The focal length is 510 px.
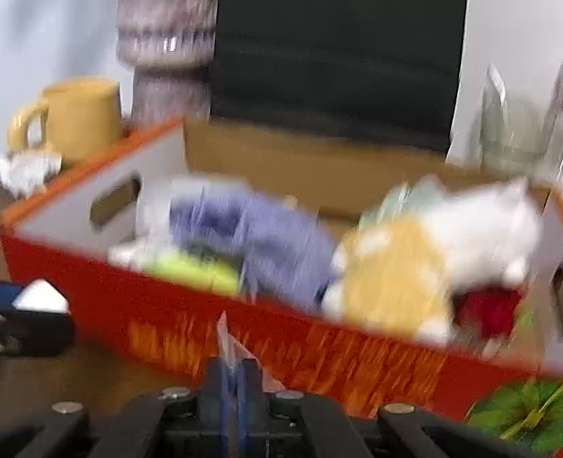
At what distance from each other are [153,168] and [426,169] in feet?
0.723

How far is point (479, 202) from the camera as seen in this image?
0.261 m

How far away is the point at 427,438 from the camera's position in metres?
0.077

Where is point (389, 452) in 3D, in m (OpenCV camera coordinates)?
(0.020, 0.039, 0.082)

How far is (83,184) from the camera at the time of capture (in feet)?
1.040

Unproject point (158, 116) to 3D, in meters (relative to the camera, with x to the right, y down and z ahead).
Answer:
(-0.145, -0.135, 0.580)

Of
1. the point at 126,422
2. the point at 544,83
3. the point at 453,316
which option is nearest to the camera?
the point at 126,422

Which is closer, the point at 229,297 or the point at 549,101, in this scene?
the point at 229,297

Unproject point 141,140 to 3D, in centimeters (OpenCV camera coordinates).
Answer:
(-10.9, -7.0, 38.0)

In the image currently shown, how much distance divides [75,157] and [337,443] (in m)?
0.514

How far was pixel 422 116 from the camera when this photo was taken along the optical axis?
1.517ft

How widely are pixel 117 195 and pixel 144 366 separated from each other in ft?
0.490

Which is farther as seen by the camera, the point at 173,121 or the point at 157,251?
the point at 173,121

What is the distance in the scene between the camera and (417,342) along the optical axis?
0.193 m

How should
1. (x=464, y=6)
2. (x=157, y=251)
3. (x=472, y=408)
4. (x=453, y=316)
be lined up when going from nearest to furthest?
(x=472, y=408) → (x=453, y=316) → (x=157, y=251) → (x=464, y=6)

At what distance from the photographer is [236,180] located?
44.8 centimetres

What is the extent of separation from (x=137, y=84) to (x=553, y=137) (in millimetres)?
480

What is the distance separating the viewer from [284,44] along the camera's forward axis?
485 mm

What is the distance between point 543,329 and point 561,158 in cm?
26.8

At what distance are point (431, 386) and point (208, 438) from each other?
0.460 ft

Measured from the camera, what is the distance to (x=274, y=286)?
29.5 centimetres

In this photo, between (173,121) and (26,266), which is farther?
(173,121)

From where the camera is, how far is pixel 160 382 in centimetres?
25.3
